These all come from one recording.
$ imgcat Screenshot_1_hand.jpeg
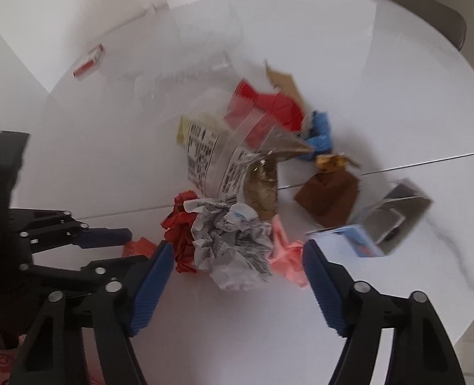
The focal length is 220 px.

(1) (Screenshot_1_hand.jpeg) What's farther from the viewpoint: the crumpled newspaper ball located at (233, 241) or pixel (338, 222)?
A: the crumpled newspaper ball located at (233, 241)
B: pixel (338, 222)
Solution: B: pixel (338, 222)
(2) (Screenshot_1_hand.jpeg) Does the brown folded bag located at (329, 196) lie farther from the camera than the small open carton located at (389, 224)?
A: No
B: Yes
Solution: B: Yes
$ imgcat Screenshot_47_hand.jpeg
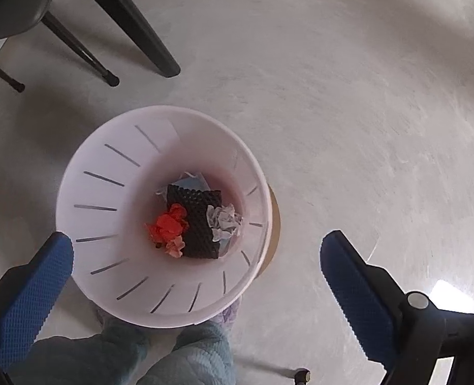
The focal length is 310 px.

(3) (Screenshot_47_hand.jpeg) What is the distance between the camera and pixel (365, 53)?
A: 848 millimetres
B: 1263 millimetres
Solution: A: 848 millimetres
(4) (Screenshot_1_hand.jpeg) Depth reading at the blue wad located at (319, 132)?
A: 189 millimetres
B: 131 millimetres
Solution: A: 189 millimetres
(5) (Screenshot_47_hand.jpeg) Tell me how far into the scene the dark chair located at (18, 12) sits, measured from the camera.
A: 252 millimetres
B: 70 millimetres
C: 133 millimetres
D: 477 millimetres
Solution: D: 477 millimetres
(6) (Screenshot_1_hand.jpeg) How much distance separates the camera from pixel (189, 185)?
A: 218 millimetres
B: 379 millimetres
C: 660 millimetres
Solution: A: 218 millimetres
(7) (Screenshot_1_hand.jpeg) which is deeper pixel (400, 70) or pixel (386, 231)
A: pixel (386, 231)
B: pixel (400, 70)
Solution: B: pixel (400, 70)
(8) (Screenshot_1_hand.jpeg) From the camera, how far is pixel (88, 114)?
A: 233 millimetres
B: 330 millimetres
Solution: B: 330 millimetres
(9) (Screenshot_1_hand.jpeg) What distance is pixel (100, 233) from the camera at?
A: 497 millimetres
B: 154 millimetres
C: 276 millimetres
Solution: B: 154 millimetres
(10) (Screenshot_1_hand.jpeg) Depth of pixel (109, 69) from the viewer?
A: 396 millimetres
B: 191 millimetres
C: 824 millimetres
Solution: A: 396 millimetres
